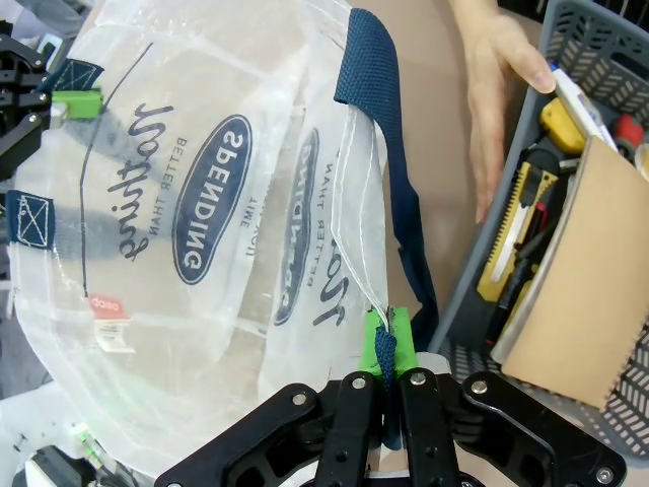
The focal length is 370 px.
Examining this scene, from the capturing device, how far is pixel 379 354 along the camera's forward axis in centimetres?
11.8

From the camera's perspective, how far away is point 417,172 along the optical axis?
0.333m

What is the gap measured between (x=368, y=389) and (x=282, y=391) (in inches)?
0.97

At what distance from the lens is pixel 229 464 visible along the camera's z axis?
0.075 metres

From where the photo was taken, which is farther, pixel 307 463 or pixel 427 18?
pixel 427 18

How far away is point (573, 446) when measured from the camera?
63 mm

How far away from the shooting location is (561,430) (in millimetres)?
70

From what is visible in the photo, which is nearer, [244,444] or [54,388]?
[244,444]

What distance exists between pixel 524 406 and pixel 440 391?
0.087 feet

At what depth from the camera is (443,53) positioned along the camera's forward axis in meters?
0.336

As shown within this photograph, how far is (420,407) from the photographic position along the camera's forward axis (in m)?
0.088

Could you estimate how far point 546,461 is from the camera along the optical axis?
0.066m

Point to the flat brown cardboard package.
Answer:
(578, 274)

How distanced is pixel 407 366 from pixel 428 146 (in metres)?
0.270

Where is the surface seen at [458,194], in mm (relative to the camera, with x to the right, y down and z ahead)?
(131, -56, 327)

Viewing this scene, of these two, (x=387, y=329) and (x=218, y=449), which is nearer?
(x=218, y=449)

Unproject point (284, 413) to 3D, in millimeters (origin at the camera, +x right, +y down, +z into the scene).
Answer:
(-9, 42, 92)

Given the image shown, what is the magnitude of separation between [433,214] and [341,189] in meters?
0.225
